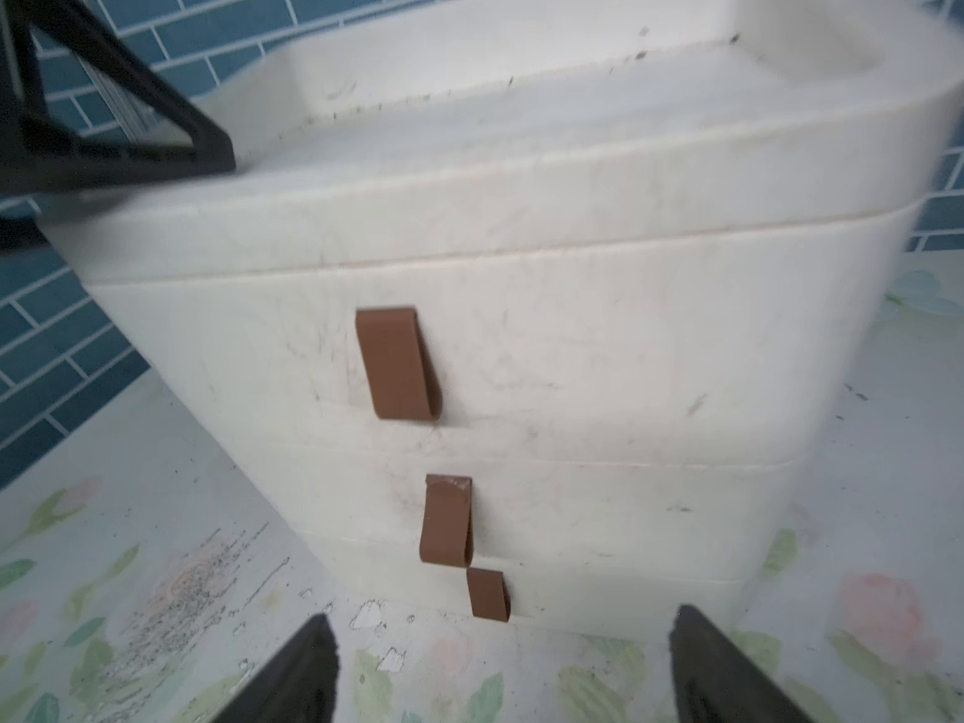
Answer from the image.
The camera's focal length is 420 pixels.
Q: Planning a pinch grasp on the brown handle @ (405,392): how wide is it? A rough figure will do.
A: 2 cm.
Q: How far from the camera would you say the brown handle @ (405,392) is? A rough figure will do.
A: 14 cm.
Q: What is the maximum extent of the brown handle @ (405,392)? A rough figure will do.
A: 4 cm.
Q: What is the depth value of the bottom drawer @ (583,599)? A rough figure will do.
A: 23 cm.
